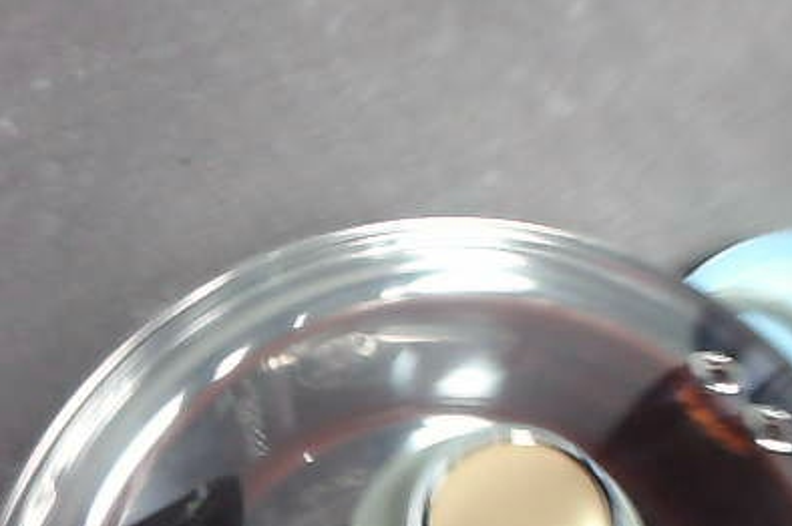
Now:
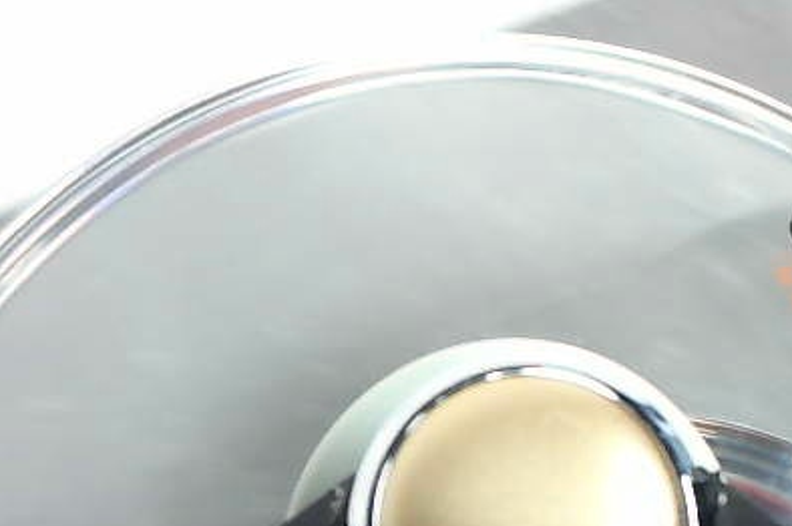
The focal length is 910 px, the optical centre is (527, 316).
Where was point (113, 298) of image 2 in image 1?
out of view
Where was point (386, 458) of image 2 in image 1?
moved
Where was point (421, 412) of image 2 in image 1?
moved
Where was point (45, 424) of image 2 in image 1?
out of view
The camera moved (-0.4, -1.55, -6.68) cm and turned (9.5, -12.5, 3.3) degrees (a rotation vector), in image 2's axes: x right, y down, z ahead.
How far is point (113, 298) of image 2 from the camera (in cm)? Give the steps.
Match in image 1: out of view, so can't triangulate
Depth by eye: about 61.7 cm
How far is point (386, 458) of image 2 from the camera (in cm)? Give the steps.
Match in image 1: it moved, so can't triangulate
Depth by eye: about 10.8 cm
